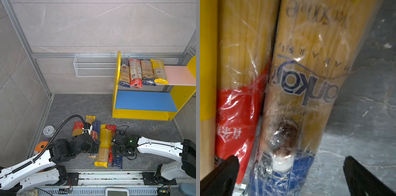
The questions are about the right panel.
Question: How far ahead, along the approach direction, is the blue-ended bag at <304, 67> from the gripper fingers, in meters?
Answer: 0.019 meters

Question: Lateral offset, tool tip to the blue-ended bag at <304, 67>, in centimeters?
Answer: Right: 1.0 centimeters

